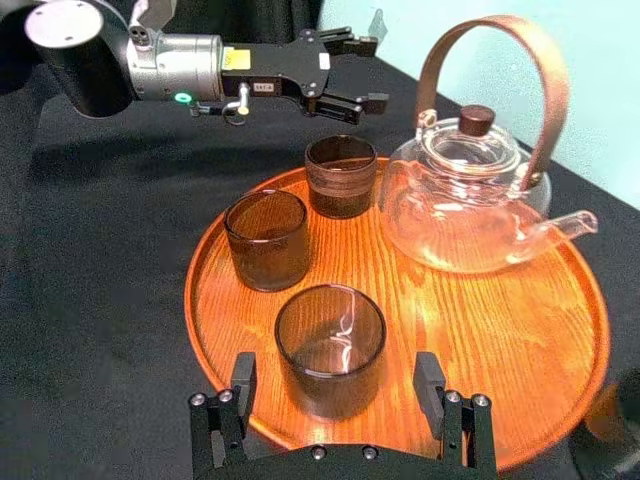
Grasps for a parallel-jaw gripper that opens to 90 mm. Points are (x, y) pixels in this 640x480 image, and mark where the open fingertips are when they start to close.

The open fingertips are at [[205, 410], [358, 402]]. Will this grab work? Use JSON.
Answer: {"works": false, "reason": "finger_hits_object"}

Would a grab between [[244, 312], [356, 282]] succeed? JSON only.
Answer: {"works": false, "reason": "misses"}

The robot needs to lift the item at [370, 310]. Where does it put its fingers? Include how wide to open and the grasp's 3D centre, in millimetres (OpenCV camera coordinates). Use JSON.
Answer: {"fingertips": [[262, 355], [400, 350]], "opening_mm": 88, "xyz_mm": [6, 68, 249]}

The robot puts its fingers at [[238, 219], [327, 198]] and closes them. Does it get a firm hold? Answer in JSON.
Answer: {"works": false, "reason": "slips"}

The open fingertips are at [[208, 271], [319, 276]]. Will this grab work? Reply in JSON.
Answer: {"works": false, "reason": "slips"}

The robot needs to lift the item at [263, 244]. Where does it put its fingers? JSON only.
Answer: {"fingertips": [[217, 249], [321, 233]]}

